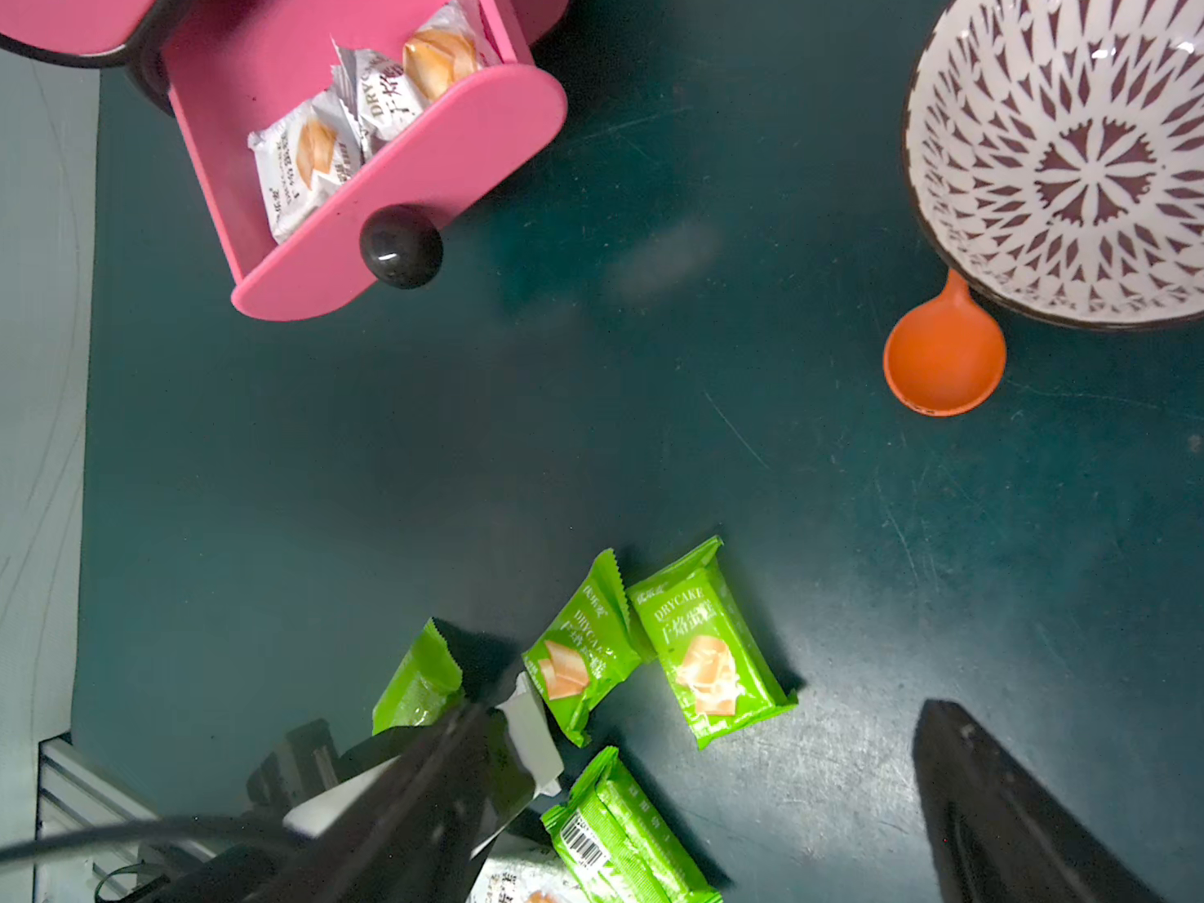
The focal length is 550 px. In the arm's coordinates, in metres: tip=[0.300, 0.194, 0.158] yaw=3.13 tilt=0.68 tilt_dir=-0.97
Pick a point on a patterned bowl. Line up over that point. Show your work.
Patterned bowl: pixel (1161, 122)
Spot straight below the gripper: (837, 587)
Gap right in the picture: about 0.109 m
Gap up in the picture: about 0.151 m
Picture right, in the arm's axes = (cos(yaw), sin(yaw)) = (cos(3.13), sin(3.13)) = (-1.000, 0.012)
Picture up, in the arm's axes = (-sin(yaw), cos(yaw)) = (-0.012, -1.000)
Move = gap right * picture right + gap up * picture up = 0.109 * (-1.000, 0.012) + 0.151 * (-0.012, -1.000) = (-0.111, -0.150) m
New position = tip + move = (0.300, 0.194) + (-0.111, -0.150) = (0.189, 0.044) m
Length of the move = sqrt((-0.111)^2 + (-0.150)^2) = 0.187 m
Lined up before the move (within 0.02 m)? 0.187 >= 0.02, so no
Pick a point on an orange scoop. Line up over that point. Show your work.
Orange scoop: pixel (944, 358)
Spot straight below the gripper: (837, 587)
Gap right in the picture: about 0.043 m
Gap up in the picture: about 0.087 m
Picture right, in the arm's axes = (cos(yaw), sin(yaw)) = (cos(3.13), sin(3.13)) = (-1.000, 0.012)
Picture up, in the arm's axes = (-sin(yaw), cos(yaw)) = (-0.012, -1.000)
Move = gap right * picture right + gap up * picture up = 0.043 * (-1.000, 0.012) + 0.087 * (-0.012, -1.000) = (-0.044, -0.086) m
New position = tip + move = (0.300, 0.194) + (-0.044, -0.086) = (0.256, 0.108) m
Length of the move = sqrt((-0.044)^2 + (-0.086)^2) = 0.097 m
Lined up before the move (within 0.02 m)? 0.097 >= 0.02, so no
